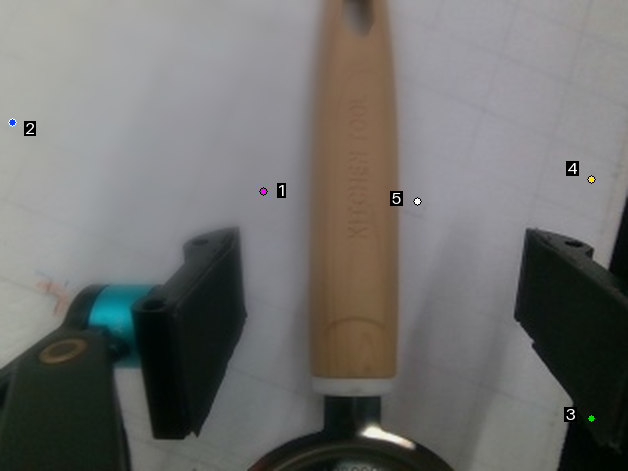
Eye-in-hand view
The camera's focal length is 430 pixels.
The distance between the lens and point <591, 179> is 12.7 cm.
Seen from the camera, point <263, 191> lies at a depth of 12.5 cm.
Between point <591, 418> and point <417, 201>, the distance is 7.1 cm.
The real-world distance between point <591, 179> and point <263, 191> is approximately 10.1 cm.
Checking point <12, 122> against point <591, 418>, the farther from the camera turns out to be point <12, 122>.
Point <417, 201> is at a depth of 12.5 cm.
